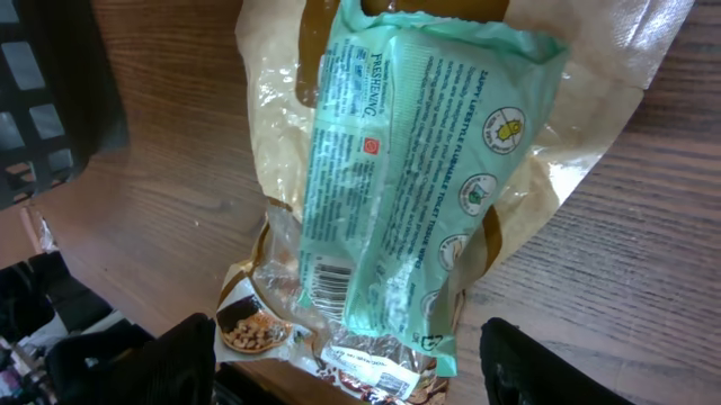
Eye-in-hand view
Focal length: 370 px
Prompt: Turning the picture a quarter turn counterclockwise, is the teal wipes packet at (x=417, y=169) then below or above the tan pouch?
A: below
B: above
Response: B

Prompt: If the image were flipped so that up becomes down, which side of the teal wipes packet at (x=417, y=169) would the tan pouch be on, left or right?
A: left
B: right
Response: A

